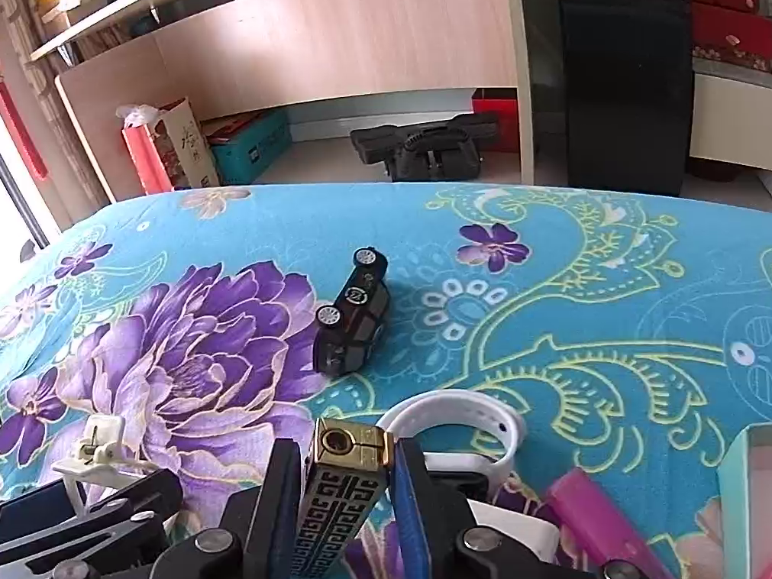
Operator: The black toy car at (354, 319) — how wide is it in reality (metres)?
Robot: 0.027 m or so.
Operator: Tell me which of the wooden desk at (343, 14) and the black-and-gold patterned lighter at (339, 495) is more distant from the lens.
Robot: The wooden desk is farther.
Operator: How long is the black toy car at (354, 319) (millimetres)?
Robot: I make the black toy car at (354, 319) about 71 mm.
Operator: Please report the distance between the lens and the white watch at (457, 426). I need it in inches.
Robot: It's 7.7 in away.
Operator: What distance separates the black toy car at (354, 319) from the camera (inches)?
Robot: Depth: 8.7 in.
